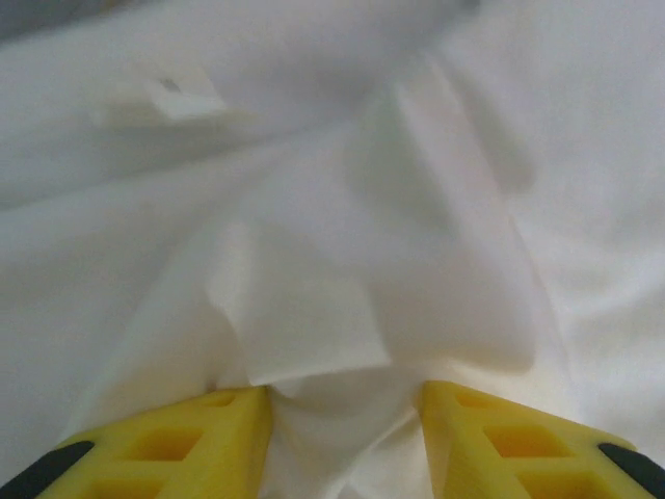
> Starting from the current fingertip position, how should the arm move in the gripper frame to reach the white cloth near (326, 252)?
The move is 4 millimeters left, 34 millimeters up and 9 millimeters forward.
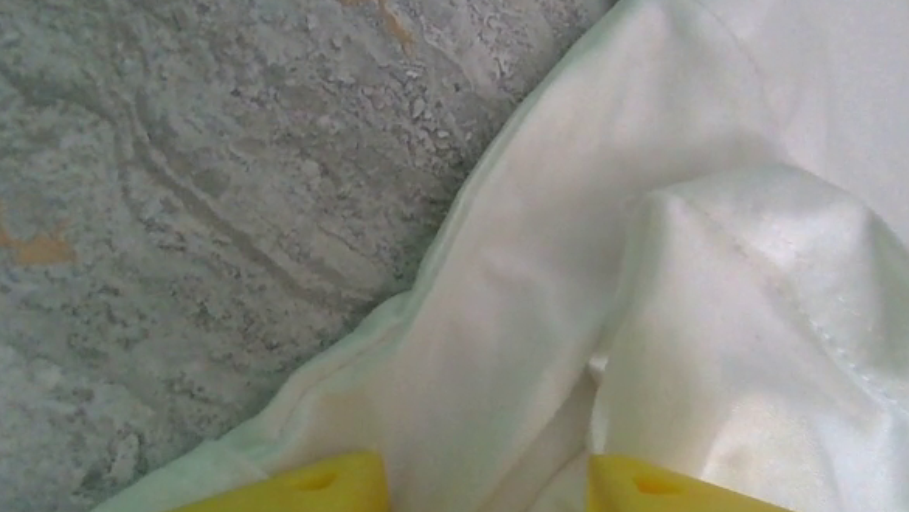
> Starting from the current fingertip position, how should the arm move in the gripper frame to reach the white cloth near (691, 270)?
The move is 36 millimeters right, 25 millimeters up and 25 millimeters forward.
